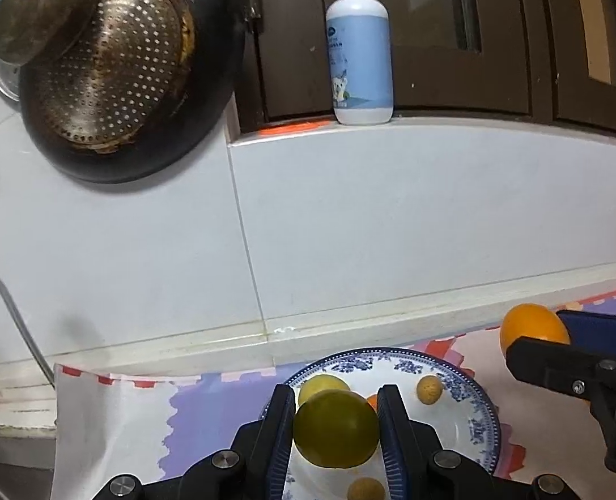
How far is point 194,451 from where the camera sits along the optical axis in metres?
0.278

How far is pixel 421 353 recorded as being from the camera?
34.9 cm

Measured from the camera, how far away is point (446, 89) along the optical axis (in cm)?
35.9

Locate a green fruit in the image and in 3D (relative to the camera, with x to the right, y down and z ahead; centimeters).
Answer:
(335, 429), at (0.8, 5.4, 9.5)

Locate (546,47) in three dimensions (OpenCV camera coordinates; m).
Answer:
(0.308, -0.295, 0.333)

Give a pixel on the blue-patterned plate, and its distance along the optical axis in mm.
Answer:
(478, 410), 263 mm

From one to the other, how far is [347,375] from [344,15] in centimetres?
36.0

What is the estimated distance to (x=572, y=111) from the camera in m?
0.366

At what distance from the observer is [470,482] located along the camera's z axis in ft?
0.189

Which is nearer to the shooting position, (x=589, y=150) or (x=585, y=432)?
(x=585, y=432)

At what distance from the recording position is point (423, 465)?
68 millimetres

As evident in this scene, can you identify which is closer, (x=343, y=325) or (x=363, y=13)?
(x=363, y=13)

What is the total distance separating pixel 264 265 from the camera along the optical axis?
34.6cm

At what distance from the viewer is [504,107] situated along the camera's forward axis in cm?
36.7

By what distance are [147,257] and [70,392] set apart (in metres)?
0.162

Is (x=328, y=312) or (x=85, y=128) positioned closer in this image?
(x=85, y=128)

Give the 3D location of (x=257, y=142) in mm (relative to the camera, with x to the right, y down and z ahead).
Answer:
(-46, -97, 303)

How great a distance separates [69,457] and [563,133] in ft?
2.139

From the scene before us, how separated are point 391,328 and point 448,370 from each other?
8.0 cm
